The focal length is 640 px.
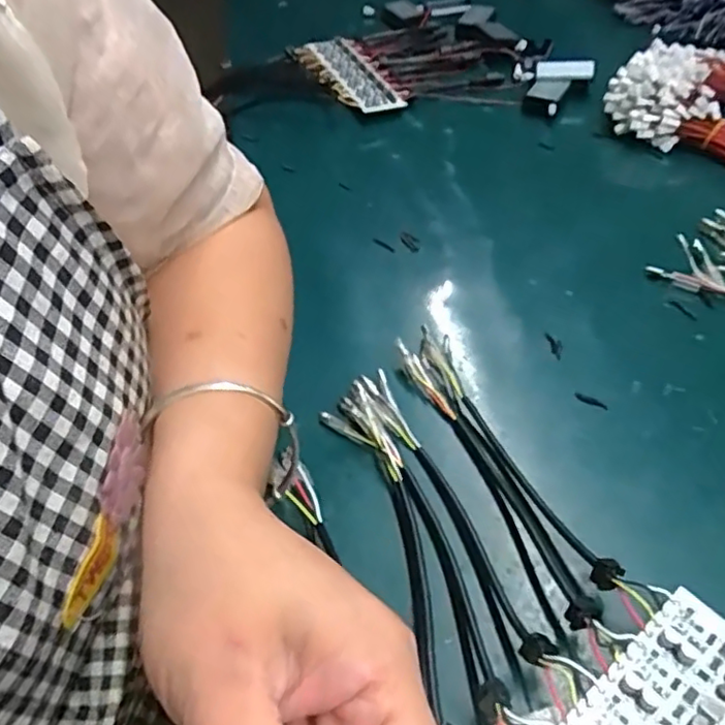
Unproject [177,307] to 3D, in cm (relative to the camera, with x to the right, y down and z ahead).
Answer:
(-8.2, -2.4, 28.3)

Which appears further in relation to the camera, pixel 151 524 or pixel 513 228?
pixel 513 228

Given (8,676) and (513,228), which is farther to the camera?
(513,228)

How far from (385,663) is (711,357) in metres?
0.286

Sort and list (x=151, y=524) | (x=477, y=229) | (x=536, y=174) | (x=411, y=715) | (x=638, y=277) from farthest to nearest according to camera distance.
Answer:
(x=536, y=174), (x=477, y=229), (x=638, y=277), (x=151, y=524), (x=411, y=715)

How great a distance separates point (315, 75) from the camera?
611mm

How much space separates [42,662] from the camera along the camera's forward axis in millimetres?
195

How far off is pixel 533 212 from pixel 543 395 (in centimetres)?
17.0

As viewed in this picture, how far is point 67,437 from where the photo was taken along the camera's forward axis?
0.660 feet

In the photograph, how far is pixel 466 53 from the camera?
0.615 metres

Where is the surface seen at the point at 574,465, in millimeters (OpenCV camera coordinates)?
(107, 52, 322)

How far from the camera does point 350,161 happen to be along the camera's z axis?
1.740ft

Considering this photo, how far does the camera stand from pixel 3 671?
0.178m

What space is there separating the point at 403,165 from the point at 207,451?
14.25 inches

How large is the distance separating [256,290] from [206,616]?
175mm

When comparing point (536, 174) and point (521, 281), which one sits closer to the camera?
point (521, 281)

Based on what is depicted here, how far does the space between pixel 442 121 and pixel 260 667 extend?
19.78 inches

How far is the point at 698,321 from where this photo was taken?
1.250ft

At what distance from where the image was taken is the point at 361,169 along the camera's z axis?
516 mm

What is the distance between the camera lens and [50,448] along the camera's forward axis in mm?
196

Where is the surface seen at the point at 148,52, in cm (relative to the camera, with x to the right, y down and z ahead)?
(-8.5, -12.3, 25.5)

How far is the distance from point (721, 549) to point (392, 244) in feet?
0.890

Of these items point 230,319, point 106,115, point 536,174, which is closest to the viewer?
point 106,115
